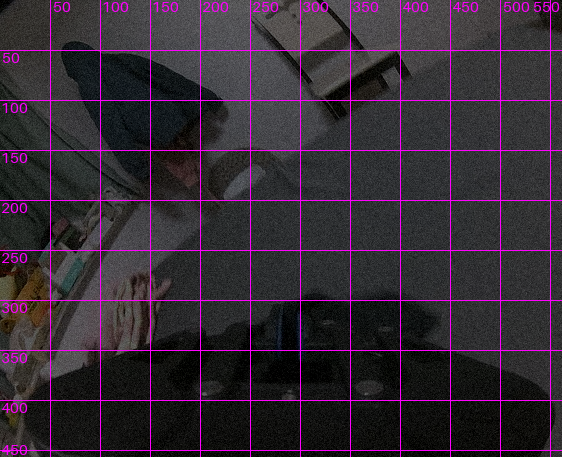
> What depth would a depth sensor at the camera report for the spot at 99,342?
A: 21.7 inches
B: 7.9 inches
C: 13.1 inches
C
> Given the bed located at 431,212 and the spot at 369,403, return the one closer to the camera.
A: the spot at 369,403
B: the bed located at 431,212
A
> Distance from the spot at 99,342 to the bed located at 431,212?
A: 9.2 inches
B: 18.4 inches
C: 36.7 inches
B
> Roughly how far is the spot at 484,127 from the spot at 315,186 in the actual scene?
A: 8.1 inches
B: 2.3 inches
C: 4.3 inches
A
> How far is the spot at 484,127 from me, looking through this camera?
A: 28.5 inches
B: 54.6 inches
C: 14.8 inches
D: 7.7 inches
D
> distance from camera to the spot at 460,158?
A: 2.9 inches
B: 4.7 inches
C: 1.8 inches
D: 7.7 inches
D
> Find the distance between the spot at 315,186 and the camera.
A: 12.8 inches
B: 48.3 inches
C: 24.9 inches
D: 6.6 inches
A
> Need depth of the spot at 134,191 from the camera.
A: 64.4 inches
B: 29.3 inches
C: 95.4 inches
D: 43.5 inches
D
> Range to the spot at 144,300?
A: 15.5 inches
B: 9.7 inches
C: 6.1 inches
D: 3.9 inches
A
